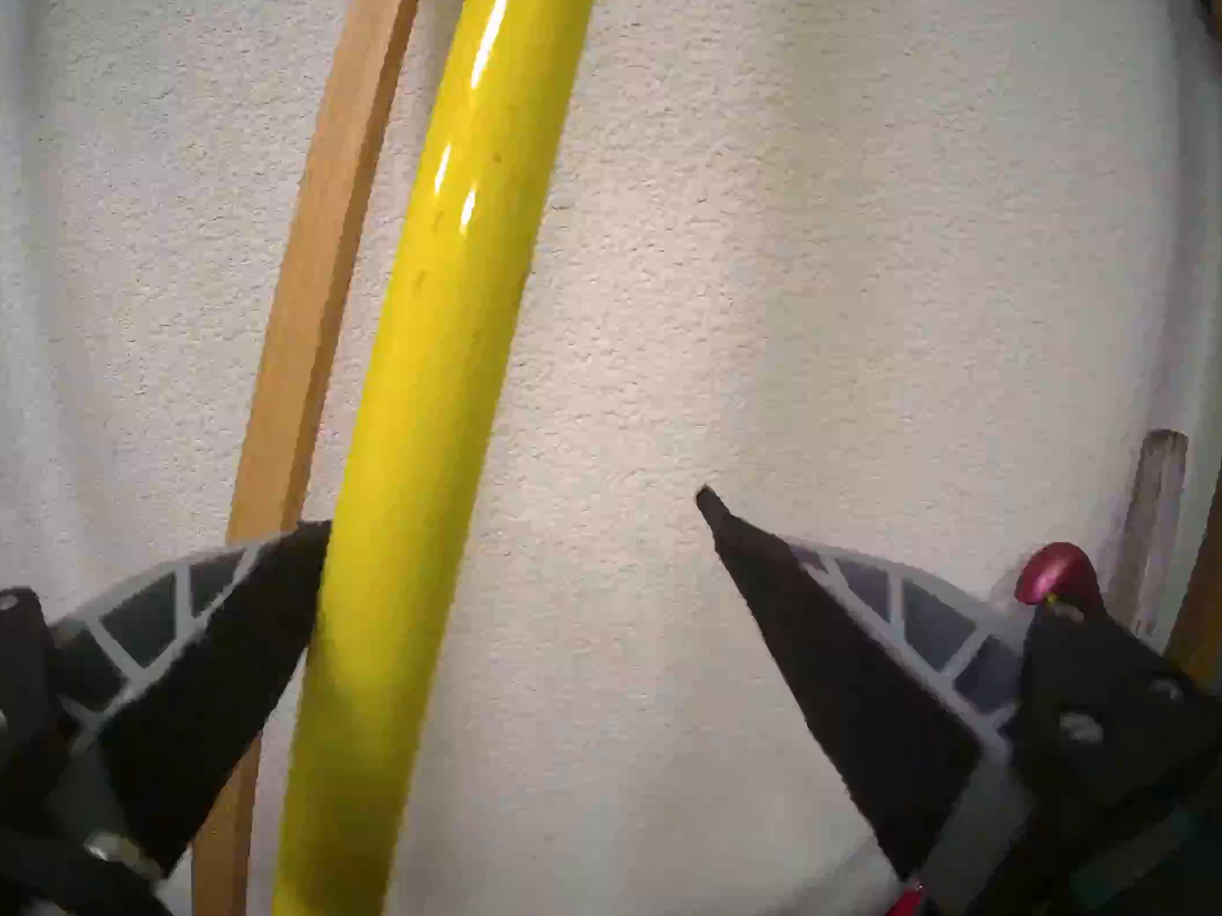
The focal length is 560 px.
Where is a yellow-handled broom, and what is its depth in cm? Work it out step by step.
Pixel: (445, 298)
Endpoints: (368, 370), (498, 400)
Span in pixels = √((498 - 368)² + (400 - 370)²) = 133 px
True span ≈ 2.0 cm
Depth = focal length · true span / span in pixels = 560 · 2.0 / 133 = 8.4 cm
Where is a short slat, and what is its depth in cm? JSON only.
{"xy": [319, 298], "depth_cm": 19.1}
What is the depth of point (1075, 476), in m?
0.25
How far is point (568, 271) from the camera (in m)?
0.24
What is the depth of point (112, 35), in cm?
23.5
